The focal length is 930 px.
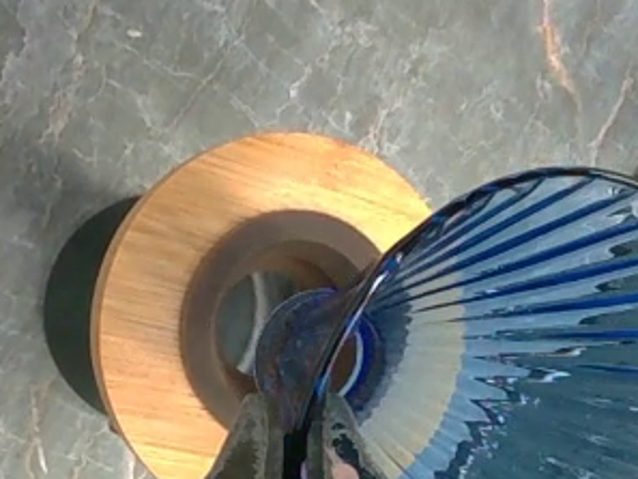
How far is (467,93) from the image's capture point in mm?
427

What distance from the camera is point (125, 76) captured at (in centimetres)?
36.1

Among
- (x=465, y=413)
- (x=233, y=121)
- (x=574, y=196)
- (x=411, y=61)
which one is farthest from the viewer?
(x=411, y=61)

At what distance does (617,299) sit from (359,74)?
24.9 cm

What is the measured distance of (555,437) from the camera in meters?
0.19

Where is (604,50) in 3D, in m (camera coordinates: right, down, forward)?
(0.139, -0.092, 0.460)

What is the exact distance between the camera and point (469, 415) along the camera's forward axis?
198mm

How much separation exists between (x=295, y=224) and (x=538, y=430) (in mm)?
80

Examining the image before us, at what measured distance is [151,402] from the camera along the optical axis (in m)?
0.22

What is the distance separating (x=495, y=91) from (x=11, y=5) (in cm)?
21.4

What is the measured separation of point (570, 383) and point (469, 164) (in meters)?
0.25

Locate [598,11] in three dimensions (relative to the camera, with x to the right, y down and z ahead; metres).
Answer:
(0.136, -0.110, 0.459)

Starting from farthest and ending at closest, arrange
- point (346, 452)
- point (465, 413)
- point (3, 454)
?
point (3, 454)
point (465, 413)
point (346, 452)

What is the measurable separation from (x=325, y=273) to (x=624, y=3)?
11.64 inches

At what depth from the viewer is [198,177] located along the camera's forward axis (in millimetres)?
224

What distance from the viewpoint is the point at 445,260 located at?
0.18 m

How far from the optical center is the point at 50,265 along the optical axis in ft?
1.15

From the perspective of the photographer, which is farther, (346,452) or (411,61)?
(411,61)

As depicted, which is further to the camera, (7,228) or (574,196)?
(7,228)

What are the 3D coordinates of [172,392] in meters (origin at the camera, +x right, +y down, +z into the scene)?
(-0.035, 0.037, 0.221)

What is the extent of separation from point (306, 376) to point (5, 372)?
0.23 metres

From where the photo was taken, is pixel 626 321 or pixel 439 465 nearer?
pixel 626 321

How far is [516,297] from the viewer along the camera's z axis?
18.1cm
